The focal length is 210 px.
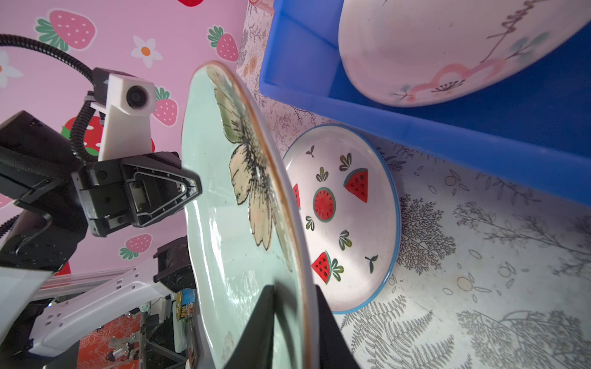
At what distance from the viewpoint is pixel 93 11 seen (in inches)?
16.85

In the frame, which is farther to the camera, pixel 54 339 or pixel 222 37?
pixel 222 37

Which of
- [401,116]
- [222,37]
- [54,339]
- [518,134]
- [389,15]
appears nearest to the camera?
[401,116]

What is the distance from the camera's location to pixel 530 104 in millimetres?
131

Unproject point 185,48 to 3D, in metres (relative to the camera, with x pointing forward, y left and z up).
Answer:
(0.537, 0.292, 0.339)

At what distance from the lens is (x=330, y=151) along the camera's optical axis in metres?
0.260

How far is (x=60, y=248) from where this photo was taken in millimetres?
246

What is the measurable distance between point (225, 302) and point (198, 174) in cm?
11.0

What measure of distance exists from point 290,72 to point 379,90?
99 mm

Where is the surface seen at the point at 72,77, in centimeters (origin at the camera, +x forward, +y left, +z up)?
(44.4, 49.2, 22.2)

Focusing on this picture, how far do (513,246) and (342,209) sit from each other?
13.7 cm

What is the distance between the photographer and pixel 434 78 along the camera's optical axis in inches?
6.38

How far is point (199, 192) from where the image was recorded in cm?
19.2

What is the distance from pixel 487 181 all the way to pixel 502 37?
0.089 metres

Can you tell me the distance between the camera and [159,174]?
196mm

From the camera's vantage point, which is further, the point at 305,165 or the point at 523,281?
the point at 305,165

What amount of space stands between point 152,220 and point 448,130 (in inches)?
9.58

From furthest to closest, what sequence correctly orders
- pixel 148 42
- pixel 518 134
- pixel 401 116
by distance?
1. pixel 148 42
2. pixel 518 134
3. pixel 401 116

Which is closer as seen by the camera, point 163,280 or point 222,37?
point 163,280

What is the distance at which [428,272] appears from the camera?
17.7cm

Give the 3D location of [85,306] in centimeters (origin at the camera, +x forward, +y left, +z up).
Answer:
(33.9, 34.6, -18.8)

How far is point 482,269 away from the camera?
15.0cm
